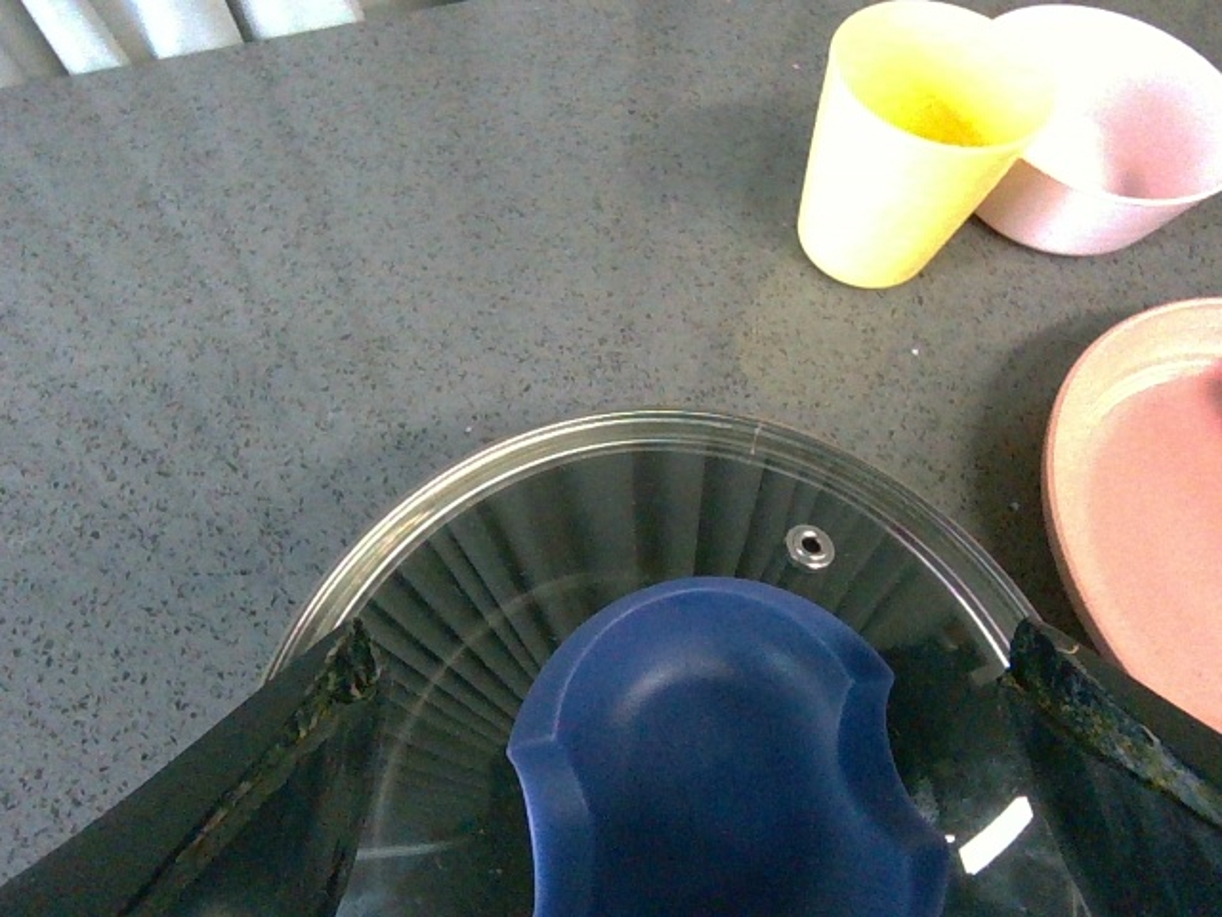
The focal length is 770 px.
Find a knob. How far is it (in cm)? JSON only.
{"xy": [726, 765], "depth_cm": 10.4}
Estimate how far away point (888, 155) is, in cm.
25.0
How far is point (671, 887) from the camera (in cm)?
9.6
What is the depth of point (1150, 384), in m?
0.30
